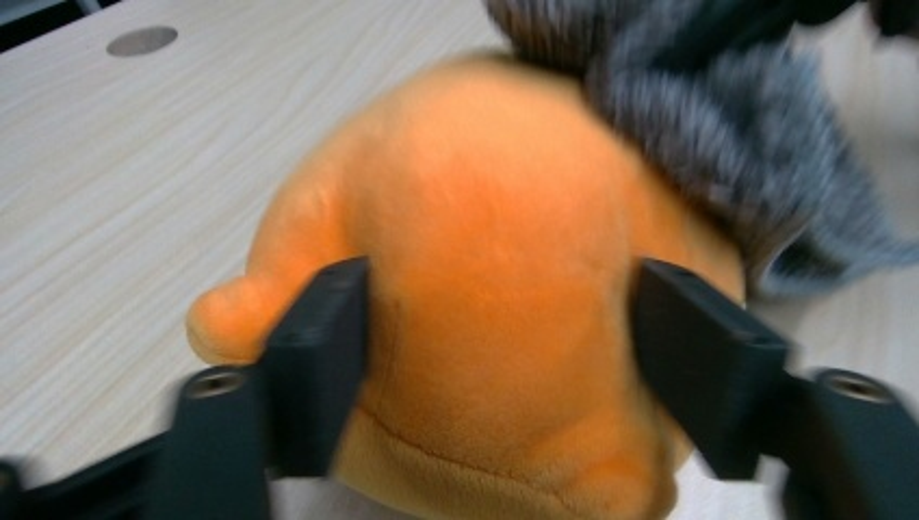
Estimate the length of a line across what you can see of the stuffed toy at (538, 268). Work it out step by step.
Actual size ≈ 12.4 cm
Opposite edges: (360, 489), (694, 77)
Apparent size = sqrt((694 - 360)^2 + (489 - 77)^2) = 530 px
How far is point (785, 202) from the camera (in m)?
0.111
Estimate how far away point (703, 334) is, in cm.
7.4
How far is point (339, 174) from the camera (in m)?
0.099
